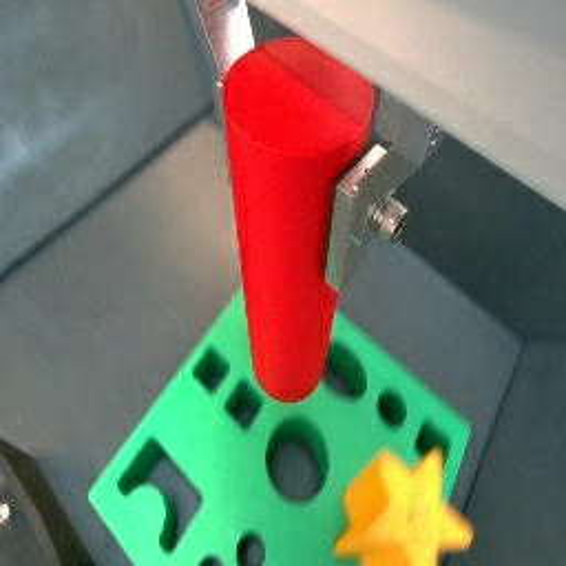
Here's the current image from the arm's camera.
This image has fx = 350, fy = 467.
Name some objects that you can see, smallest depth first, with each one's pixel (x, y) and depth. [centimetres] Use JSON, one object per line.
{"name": "yellow star block", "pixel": [399, 516], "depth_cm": 17.8}
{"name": "green shape sorter board", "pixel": [213, 418], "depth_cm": 29.5}

